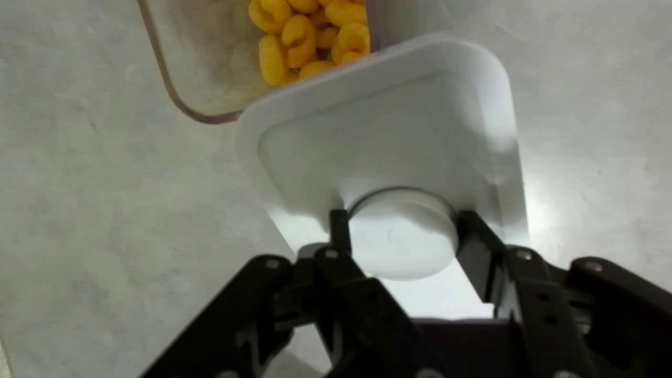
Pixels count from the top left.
Prompt: Give me the range from the camera to the surface at (137, 359). In metres, please.
Response: 0.456

Prompt: How much distance lies between the raised button at (403, 236) and the surface at (104, 24), point to point? In metres, please.
Response: 0.331

Prompt: Depth reading at the raised button at (403, 236)? In metres, please.
Response: 0.170

Prompt: Range to the surface at (282, 16)? In metres, please.
Response: 0.252

Prompt: Find the distance between the surface at (237, 64) and the camera. In metres, please.
Response: 0.326

Prompt: Compared with the surface at (505, 227), is the surface at (587, 159) farther from the camera?
Response: Yes

Prompt: Which of the two, the surface at (104, 24) or the surface at (599, 84), is further from the camera?
Response: surface at (104, 24)

